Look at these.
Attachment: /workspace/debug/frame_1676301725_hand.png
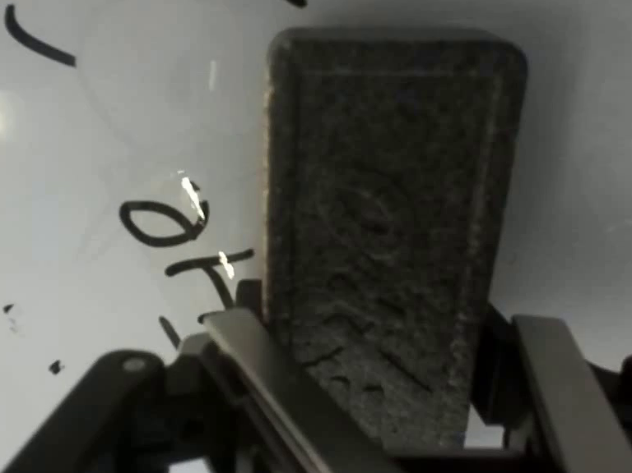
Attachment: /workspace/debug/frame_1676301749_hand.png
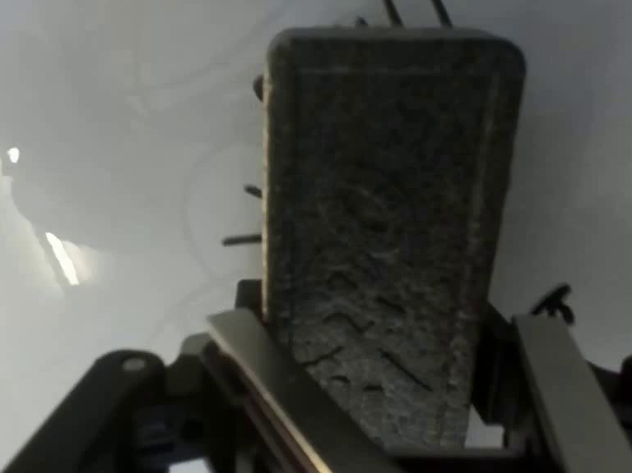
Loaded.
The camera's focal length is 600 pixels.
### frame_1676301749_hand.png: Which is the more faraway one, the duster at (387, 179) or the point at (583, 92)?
the point at (583, 92)

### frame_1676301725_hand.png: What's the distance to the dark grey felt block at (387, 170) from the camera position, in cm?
Somewhere near 12.7 cm.

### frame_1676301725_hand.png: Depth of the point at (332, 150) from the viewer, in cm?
Somewhere near 12.5 cm.

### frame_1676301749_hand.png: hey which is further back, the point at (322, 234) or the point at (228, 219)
The more distant is the point at (228, 219).

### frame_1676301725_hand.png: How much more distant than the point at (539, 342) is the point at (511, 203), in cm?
That's about 3.7 cm.

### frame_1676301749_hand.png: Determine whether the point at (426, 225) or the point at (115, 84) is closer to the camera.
Pretty sure it's the point at (426, 225).

